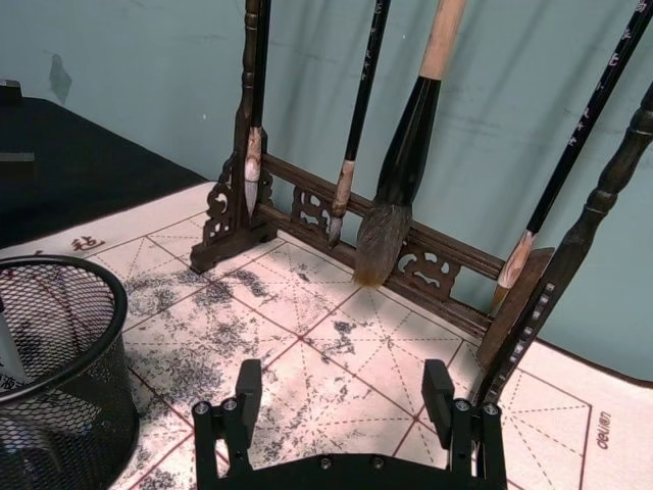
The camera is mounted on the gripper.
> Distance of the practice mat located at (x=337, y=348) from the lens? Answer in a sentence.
The camera is 31.3 centimetres from the practice mat located at (x=337, y=348).
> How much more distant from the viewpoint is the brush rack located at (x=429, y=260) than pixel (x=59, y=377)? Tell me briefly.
12.7 centimetres, approximately.
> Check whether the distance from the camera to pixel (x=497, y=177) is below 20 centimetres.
No
